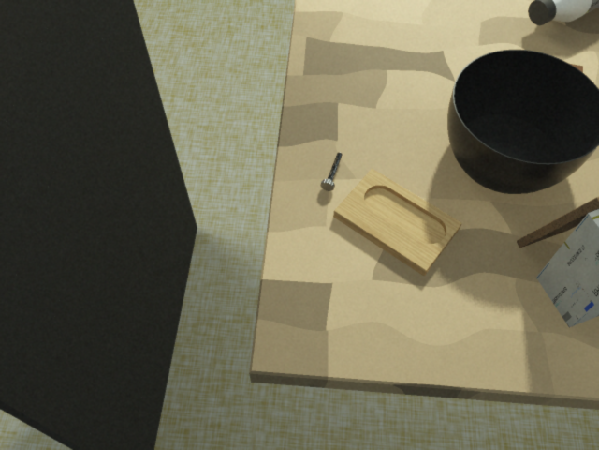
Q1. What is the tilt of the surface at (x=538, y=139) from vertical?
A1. Roughly 90 deg

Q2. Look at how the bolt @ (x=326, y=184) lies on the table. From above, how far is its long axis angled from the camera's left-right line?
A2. Roughly 71 deg

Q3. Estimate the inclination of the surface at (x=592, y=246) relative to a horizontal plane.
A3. Roughly 90 deg

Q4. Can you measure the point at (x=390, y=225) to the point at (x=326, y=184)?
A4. Roughly 7.7 centimeters

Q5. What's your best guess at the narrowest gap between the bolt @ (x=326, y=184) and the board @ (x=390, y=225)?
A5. Roughly 1.7 centimeters

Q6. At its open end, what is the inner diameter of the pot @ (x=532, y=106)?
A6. Roughly 14.2 centimeters

